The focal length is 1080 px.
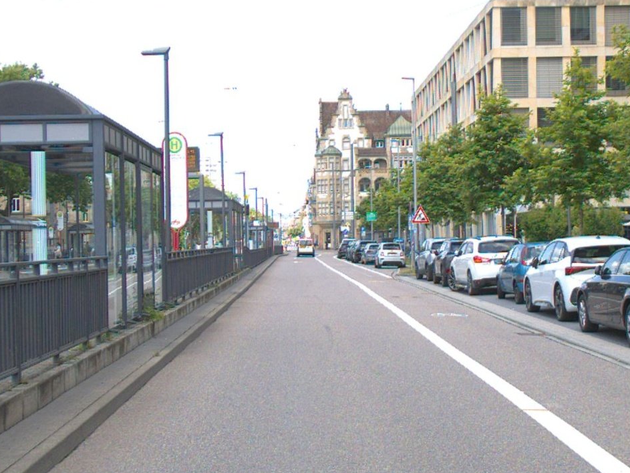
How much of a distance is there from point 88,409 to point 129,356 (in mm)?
4187

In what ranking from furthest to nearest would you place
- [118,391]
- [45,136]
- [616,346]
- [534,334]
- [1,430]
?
1. [534,334]
2. [616,346]
3. [45,136]
4. [118,391]
5. [1,430]

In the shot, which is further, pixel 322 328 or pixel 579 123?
pixel 579 123

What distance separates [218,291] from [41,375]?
18279 millimetres

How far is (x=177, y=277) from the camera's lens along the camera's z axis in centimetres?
2003

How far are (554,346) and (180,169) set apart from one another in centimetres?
980

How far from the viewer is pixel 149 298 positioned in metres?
16.0

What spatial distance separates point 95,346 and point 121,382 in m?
0.91

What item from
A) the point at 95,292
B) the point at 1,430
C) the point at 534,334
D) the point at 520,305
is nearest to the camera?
the point at 1,430

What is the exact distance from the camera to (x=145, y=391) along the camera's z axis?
1127 cm

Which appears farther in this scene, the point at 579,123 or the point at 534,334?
the point at 579,123

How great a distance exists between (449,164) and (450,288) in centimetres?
1600

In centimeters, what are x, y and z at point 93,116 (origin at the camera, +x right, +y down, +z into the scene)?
(-267, -137, 1302)

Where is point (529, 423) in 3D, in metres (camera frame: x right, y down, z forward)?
(1.85, 1.53, 9.26)

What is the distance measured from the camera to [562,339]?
704 inches

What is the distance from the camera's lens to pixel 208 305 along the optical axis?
78.5 ft

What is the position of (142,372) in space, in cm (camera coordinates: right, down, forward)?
(-189, 142, 1185)

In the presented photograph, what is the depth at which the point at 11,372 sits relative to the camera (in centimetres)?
859

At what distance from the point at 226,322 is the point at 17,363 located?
1189cm

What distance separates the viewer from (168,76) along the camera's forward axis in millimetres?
20540

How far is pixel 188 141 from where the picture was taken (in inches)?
919

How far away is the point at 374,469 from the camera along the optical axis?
7383 mm

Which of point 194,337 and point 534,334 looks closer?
point 194,337
